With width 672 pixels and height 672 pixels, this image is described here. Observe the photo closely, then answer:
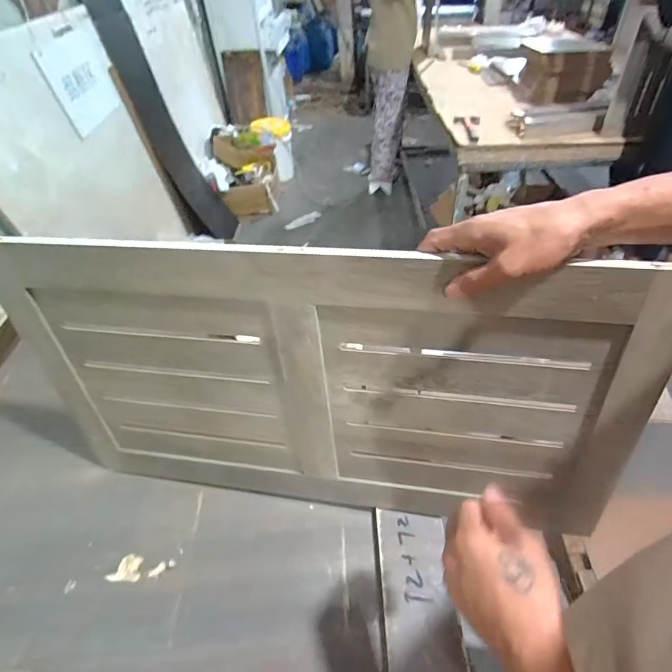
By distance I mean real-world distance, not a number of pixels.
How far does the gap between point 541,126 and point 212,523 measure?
166.5cm

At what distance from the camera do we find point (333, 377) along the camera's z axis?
19.13 inches

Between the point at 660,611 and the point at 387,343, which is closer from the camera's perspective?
the point at 660,611

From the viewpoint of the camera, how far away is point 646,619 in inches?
10.40

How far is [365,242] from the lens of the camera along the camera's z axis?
9.486 ft

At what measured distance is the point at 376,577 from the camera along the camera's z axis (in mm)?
541

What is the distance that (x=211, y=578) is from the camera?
22.36 inches

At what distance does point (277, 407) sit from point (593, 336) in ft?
1.218

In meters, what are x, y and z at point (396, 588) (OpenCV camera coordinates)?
(0.082, 0.333, 0.519)

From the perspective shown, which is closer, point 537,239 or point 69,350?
point 537,239

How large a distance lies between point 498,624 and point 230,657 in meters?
0.387

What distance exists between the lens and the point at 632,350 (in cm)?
36.9

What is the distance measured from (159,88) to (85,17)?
21.79 inches

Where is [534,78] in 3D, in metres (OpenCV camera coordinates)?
(0.909, -1.158, 1.852)

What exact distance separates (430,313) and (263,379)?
0.749ft

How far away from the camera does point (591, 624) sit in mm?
366

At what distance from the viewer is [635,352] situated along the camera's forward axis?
0.369 metres

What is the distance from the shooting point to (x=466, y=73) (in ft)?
7.424

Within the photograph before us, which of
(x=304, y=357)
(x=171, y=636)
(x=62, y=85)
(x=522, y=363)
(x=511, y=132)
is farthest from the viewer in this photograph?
(x=62, y=85)

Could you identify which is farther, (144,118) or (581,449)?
(144,118)

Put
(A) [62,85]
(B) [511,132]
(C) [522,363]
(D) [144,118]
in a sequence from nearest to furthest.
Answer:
1. (C) [522,363]
2. (B) [511,132]
3. (A) [62,85]
4. (D) [144,118]

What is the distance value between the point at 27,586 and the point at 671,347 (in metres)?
0.843

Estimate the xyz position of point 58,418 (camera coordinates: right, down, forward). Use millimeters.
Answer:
(-493, 153, 794)
